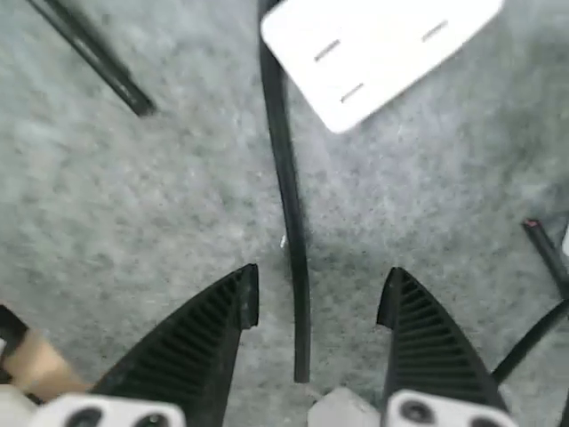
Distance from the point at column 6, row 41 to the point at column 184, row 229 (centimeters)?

7.0 cm.

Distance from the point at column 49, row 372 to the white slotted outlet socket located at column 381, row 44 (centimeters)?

16.3 cm.

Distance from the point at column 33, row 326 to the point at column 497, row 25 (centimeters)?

17.8 cm.

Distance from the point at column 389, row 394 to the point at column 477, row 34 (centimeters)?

9.4 cm.

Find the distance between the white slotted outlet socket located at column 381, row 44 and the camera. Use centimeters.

8.9 cm.

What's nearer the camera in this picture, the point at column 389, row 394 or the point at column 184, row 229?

The point at column 389, row 394.

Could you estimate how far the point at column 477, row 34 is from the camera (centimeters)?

10.9 cm.

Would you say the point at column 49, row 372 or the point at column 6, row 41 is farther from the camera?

The point at column 49, row 372.

